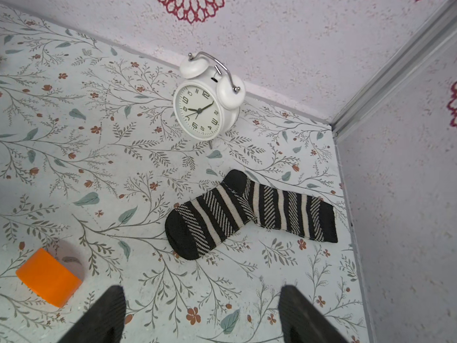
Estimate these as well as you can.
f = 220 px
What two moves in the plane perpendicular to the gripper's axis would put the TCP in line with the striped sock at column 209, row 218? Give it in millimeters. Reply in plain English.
The in-plane displacement from the gripper axis to the striped sock at column 209, row 218 amounts to 10 millimeters right and 126 millimeters down.
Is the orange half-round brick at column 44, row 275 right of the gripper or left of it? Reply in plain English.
The lateral correction needed for the orange half-round brick at column 44, row 275 is to the left.
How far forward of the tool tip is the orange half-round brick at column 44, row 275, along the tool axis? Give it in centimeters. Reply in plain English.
The fingertips would come level with the orange half-round brick at column 44, row 275 after a forward move of 10.1 centimeters.
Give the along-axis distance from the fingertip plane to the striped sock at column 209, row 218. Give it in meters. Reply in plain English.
Ignoring sideways offset, the striped sock at column 209, row 218 is ahead of the fingertips along the tool axis by 0.221 meters.
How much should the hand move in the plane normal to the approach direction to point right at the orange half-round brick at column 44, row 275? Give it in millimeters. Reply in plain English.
In the end effector's frame, pointing the fingers straight at the orange half-round brick at column 44, row 275 calls for a shift of 171 millimeters left and 108 millimeters down.
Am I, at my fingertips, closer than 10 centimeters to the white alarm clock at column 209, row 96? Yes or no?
No
